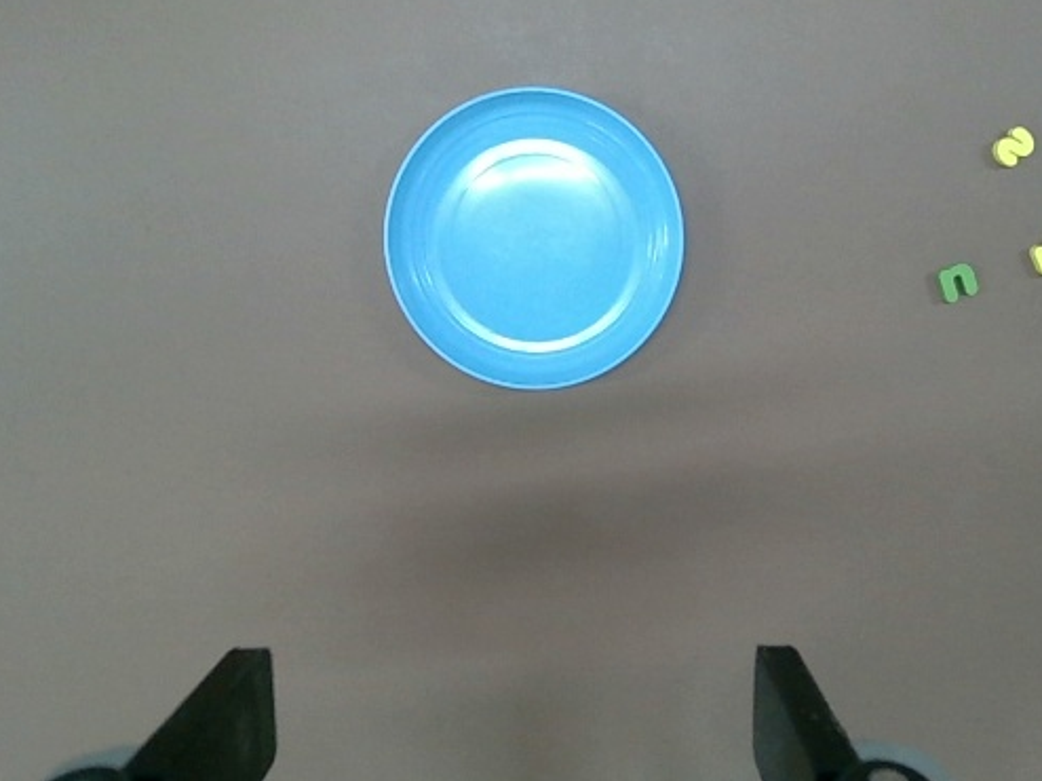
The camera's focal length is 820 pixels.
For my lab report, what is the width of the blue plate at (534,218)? 19.7 centimeters
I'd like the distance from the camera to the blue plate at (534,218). 55.3 centimeters
